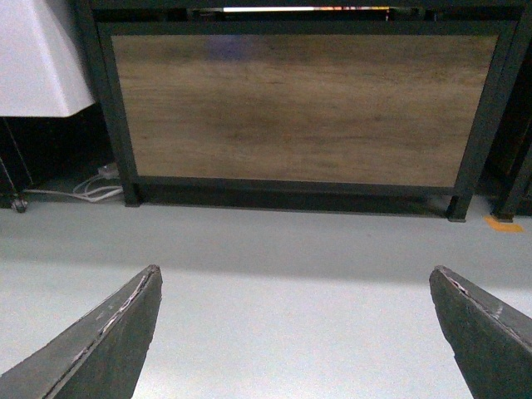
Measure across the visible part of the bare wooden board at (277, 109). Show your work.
Real size: about 98.0 cm
Opposite edges: (126, 109), (475, 111)
Size in pixels = sqrt((475 - 126)^2 + (111 - 109)^2) = 349 px
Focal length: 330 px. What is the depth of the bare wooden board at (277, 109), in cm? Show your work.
Distance from the camera = focal length * real size / size in pixels = 330 * 98.0 / 349 = 92.7 cm
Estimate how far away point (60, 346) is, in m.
0.07
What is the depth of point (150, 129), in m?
1.00
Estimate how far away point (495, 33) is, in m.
0.79
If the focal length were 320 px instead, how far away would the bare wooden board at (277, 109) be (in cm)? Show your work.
Distance from the camera = focal length * real size / size in pixels = 320 * 98.0 / 349 = 89.9 cm
